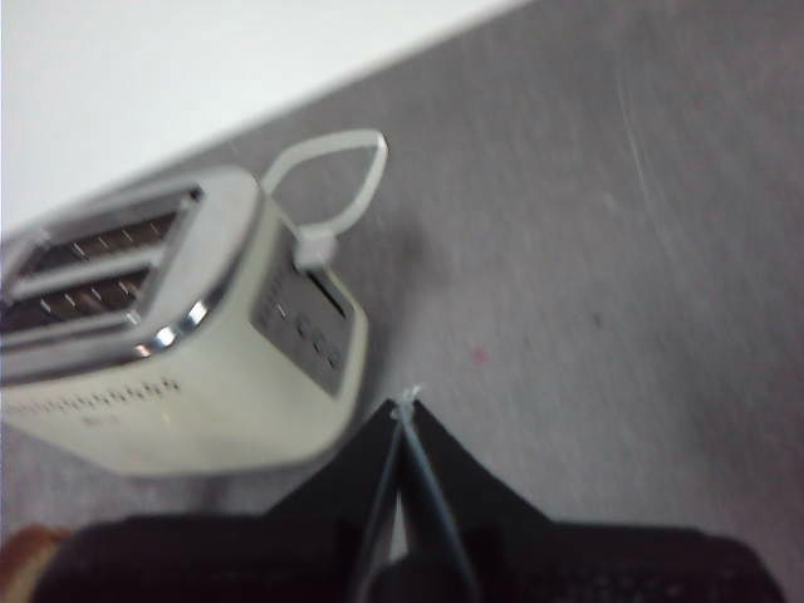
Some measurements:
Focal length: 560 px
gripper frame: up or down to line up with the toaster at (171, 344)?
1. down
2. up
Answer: 1
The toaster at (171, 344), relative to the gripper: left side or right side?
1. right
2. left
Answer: 2
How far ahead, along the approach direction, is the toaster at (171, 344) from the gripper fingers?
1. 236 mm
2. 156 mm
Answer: 2
